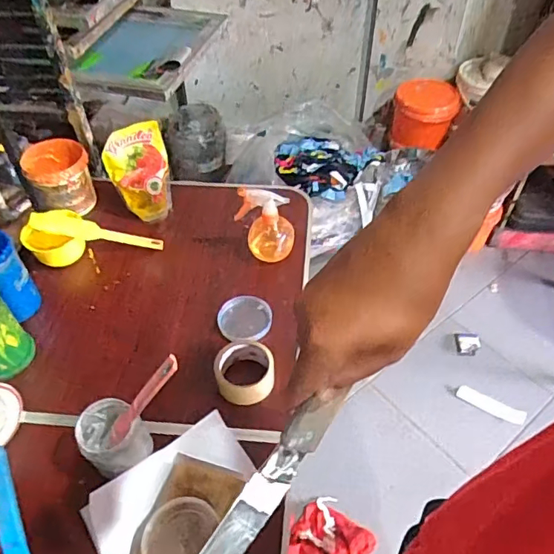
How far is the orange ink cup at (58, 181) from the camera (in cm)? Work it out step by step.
Opposite edges: (60, 137), (60, 209)
Physical size ≈ 15.2 cm
Size in the image = 209 - 137 = 72 px
Focal length ≈ 500 px
Depth = focal length · physical size / size in the image = 500 · 15.2 / 72 = 105.6 cm
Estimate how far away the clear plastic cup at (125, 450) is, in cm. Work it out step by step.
Opposite edges: (89, 404), (133, 467)
Physical size ≈ 10.6 cm
Size in the image = √((133 - 89)² + (467 - 404)²) = 77 px
Depth = focal length · physical size / size in the image = 500 · 10.6 / 77 = 68.8 cm
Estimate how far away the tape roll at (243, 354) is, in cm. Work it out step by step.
Opposite edges: (243, 340), (243, 406)
Physical size ≈ 10.4 cm
Size in the image = 406 - 340 = 66 px
Depth = focal length · physical size / size in the image = 500 · 10.4 / 66 = 78.8 cm
